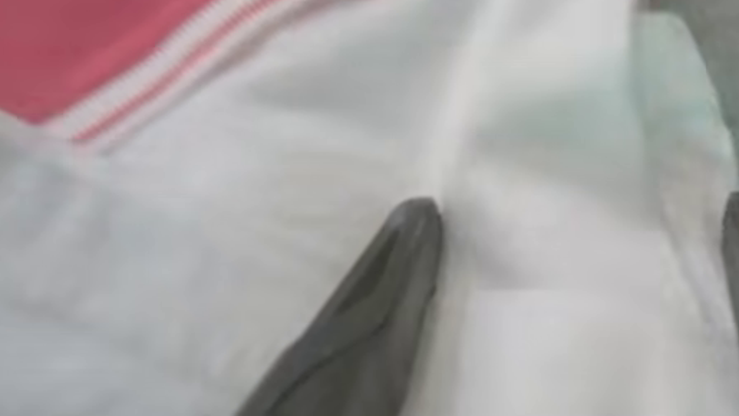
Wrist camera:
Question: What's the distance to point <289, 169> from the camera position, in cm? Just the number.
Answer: 11.4

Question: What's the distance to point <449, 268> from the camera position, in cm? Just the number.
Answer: 9.9

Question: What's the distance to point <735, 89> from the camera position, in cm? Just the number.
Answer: 10.8

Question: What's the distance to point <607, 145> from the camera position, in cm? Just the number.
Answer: 9.5

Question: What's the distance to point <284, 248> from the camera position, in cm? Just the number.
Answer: 10.8

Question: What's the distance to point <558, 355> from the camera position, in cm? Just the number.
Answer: 8.7

